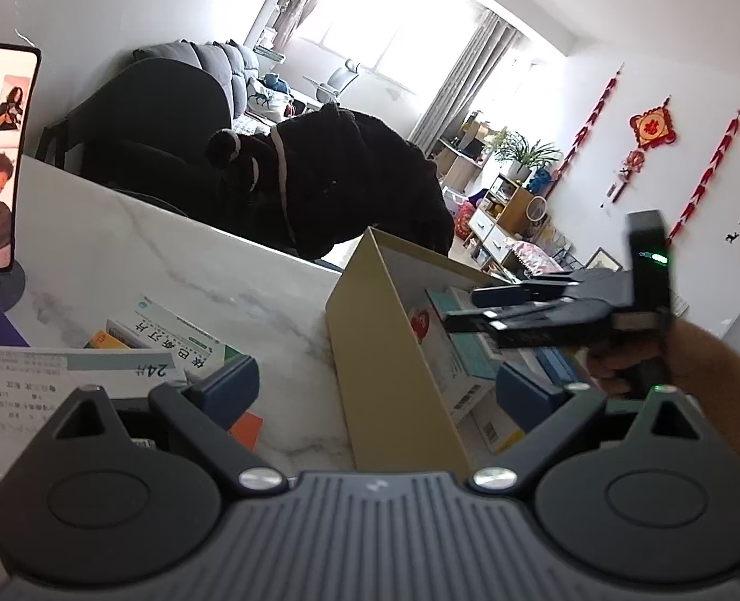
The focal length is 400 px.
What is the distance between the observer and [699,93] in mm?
1851

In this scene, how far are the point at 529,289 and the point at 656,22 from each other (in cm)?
322.1

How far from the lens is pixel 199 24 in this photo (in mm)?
1510

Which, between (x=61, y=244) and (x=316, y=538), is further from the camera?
(x=61, y=244)

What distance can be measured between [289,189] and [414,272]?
59.2cm

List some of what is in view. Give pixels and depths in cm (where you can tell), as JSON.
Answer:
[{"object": "white marble table", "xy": [159, 270], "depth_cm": 37.7}, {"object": "black coat", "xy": [332, 184], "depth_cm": 97.9}, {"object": "tan cardboard box", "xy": [375, 344], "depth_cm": 33.7}, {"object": "stand", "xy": [6, 288]}]

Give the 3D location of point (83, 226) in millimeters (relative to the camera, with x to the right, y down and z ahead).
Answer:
(-318, -74, 354)

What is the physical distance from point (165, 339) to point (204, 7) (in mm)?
1935

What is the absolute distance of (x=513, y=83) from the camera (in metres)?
4.053

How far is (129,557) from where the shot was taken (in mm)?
40

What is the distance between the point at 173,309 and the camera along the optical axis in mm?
347

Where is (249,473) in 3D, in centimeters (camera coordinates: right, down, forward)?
(-2.1, 3.1, 6.4)

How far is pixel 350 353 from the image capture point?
374 mm

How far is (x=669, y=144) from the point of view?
6.913 feet

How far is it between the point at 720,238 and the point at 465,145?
341.9 cm

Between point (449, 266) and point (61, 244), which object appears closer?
point (61, 244)

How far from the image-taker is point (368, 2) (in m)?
3.634

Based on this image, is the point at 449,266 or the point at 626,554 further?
the point at 449,266
